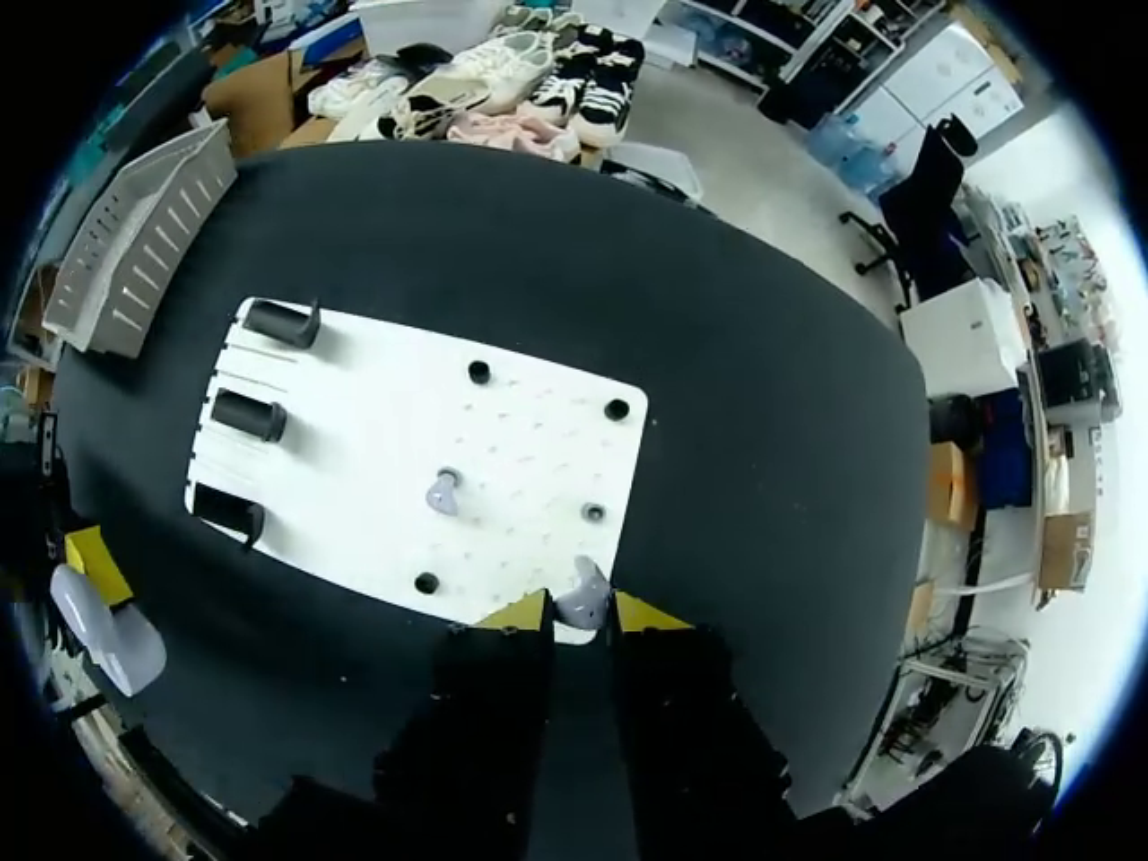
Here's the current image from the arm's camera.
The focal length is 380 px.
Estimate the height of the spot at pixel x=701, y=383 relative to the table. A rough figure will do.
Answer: 0 millimeters
